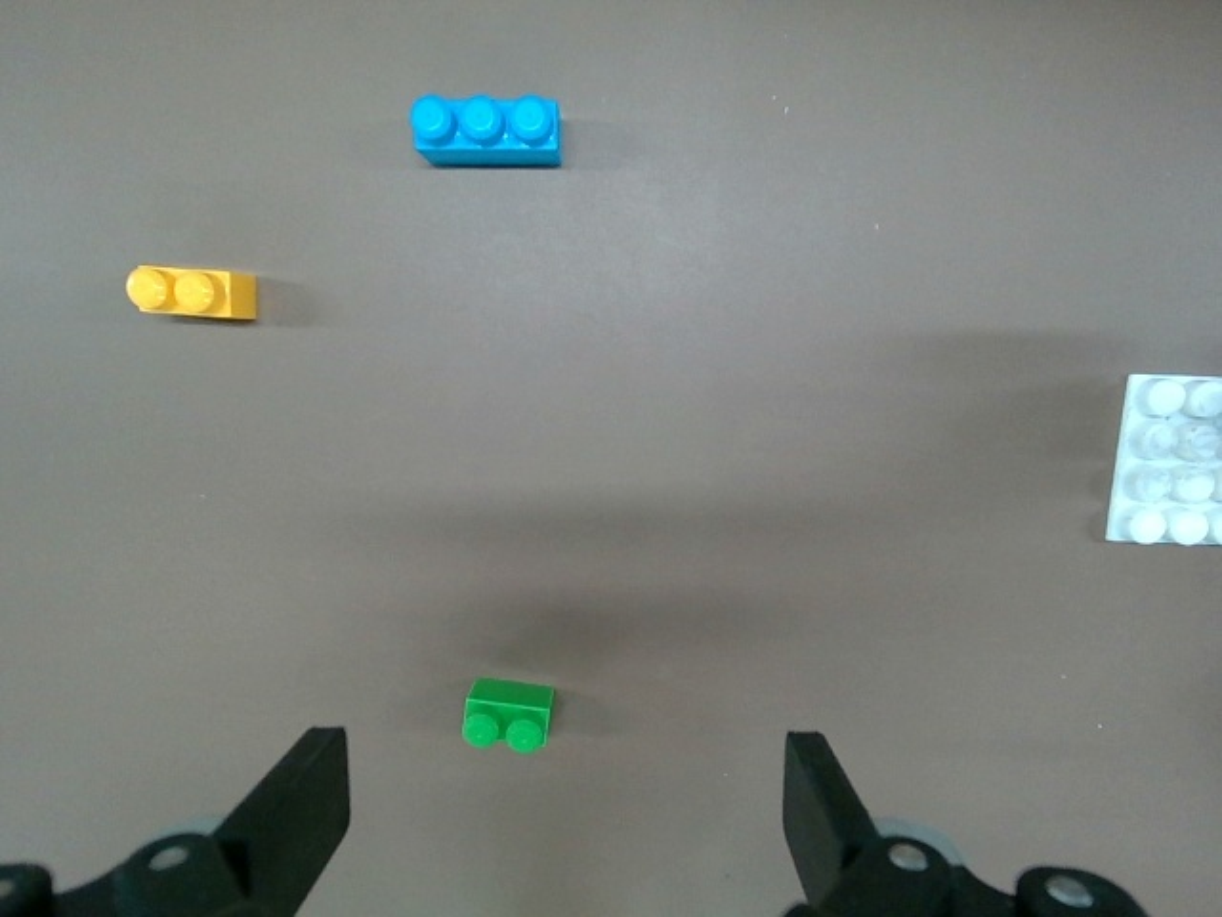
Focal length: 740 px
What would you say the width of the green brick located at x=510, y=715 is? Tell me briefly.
63 mm, roughly.
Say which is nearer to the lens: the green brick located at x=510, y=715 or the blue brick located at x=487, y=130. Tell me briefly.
That would be the blue brick.
